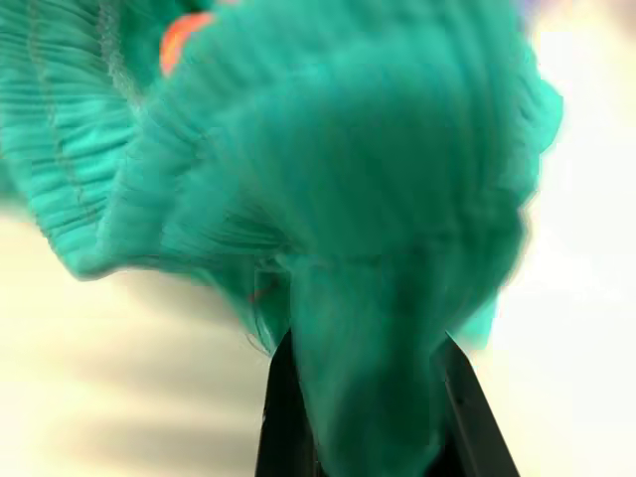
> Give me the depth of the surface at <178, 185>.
Roughly 7.0 centimeters from the viewpoint.
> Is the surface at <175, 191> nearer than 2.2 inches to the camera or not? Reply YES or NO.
NO.
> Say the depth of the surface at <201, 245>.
I'd say 7.4 centimeters.
